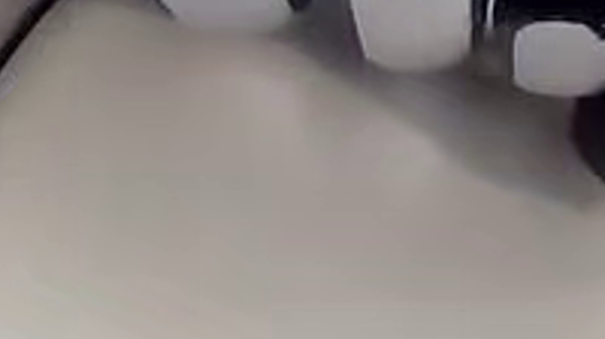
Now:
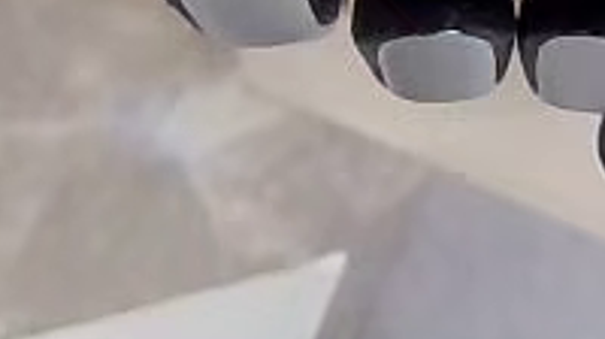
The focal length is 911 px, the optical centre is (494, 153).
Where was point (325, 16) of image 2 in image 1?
on the gripper
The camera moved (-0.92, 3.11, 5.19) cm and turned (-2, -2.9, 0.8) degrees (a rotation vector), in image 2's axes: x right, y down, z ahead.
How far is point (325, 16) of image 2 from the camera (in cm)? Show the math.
Match in image 1: it moves with the camera, so can't triangulate
Depth by eye ≈ 10.6 cm
